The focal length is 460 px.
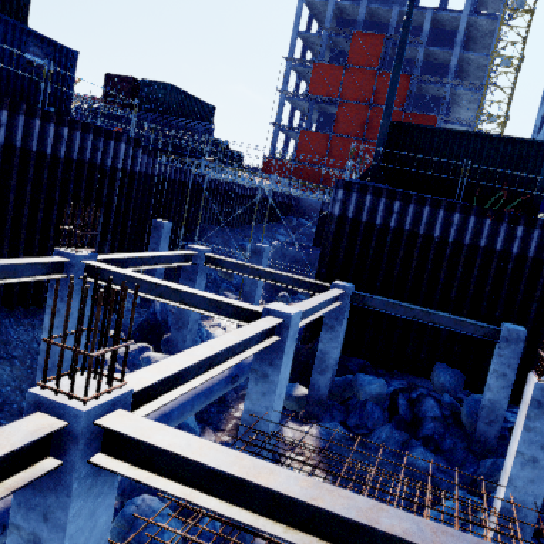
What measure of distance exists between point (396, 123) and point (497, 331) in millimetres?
8600

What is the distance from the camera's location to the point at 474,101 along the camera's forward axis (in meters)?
52.5

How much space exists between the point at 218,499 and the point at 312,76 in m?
56.5

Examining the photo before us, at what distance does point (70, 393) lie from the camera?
165 inches

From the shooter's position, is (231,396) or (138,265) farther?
(231,396)

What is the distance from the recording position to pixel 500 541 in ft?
22.3

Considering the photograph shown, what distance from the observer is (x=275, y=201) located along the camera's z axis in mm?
41991

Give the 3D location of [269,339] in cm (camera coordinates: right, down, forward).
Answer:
(3, 125, 855)

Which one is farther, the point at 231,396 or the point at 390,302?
the point at 231,396

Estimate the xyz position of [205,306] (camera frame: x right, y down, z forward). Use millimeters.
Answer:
(-1276, 710, 9680)

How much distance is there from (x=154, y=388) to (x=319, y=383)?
9061mm

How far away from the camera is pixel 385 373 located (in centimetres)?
1525

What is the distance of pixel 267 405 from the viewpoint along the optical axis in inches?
354

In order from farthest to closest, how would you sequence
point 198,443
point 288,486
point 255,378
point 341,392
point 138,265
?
point 341,392 → point 138,265 → point 255,378 → point 198,443 → point 288,486

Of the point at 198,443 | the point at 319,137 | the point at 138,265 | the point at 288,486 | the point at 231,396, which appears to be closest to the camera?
the point at 288,486

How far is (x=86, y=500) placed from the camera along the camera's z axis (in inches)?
173

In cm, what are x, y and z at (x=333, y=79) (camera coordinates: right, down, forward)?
(763, -2284, 5314)

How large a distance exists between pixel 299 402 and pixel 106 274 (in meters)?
7.12

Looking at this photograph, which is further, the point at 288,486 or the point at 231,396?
the point at 231,396

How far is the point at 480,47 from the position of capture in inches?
2189

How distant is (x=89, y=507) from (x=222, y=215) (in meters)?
29.9

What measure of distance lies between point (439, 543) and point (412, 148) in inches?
591

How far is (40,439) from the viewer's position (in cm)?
389
